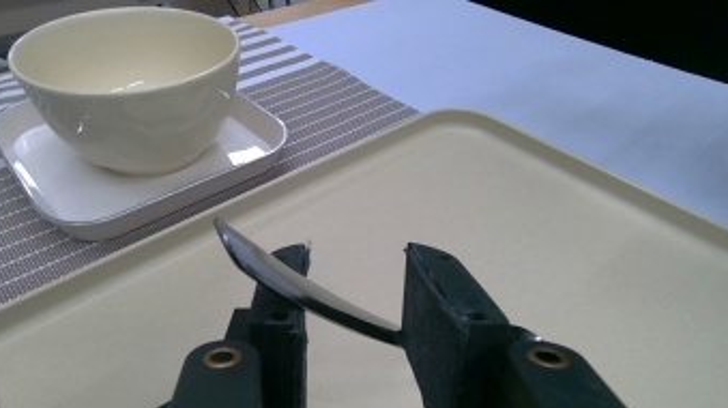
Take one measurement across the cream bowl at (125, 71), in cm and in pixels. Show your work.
Actual size ≈ 10.2 cm
Edges: (26, 90), (235, 90)
Apparent size = 235 - 26 = 209 px
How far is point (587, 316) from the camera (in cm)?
21.5
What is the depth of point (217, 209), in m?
0.241
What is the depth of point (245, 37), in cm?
44.4
